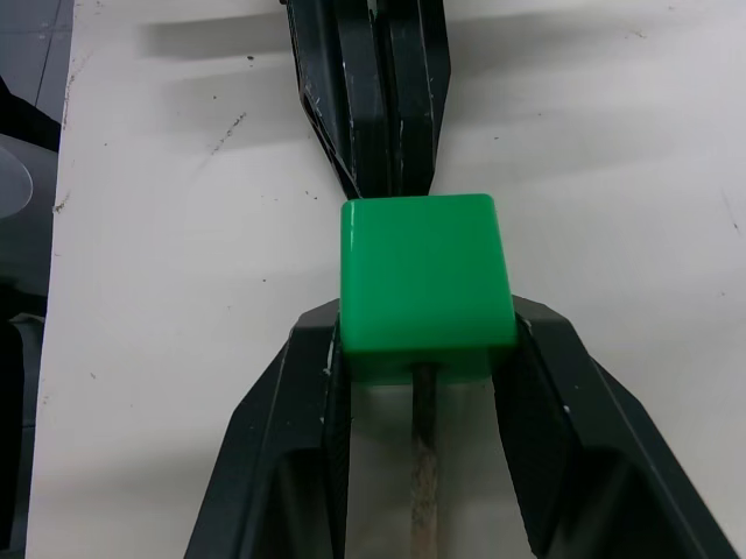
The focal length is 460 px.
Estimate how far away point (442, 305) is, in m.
0.073
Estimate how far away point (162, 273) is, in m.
0.105
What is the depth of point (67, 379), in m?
0.095
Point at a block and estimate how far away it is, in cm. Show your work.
Pixel: (426, 297)
Endpoints: (341, 292), (508, 286)
Apparent size = √((508 − 341)² + (292 − 286)²) = 167 px
True size ≈ 2.7 cm
Depth = focal length × true size ÷ apparent size = 460 × 2.7 ÷ 167 = 7.4 cm
